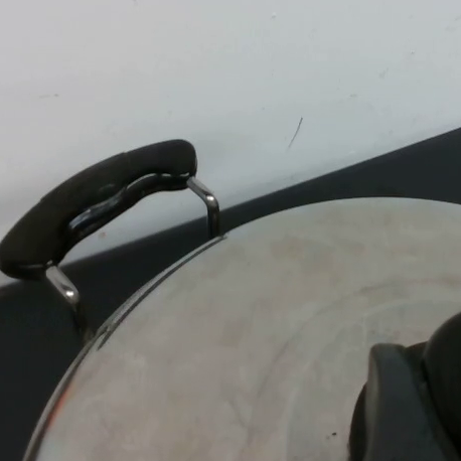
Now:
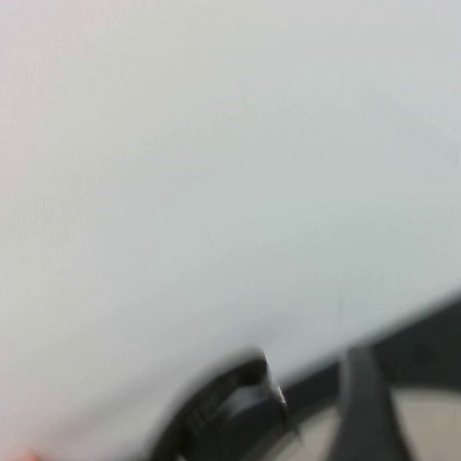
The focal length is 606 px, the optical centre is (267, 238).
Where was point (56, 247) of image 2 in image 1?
out of view
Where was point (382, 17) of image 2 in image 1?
out of view
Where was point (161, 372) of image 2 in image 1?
[51, 160]
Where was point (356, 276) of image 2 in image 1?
[320, 72]
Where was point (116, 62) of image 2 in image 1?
out of view
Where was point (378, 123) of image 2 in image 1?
out of view
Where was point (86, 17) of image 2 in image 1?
out of view
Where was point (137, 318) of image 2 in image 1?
[12, 72]
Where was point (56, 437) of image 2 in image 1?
out of view
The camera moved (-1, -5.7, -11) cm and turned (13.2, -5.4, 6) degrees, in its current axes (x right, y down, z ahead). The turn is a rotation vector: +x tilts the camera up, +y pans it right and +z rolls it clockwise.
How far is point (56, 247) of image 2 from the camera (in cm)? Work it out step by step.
Match in image 1: out of view, so can't triangulate
Depth by eye ~ 39.1 cm
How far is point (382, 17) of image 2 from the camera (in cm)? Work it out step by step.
Match in image 1: out of view, so can't triangulate
Depth by eye ~ 42.3 cm
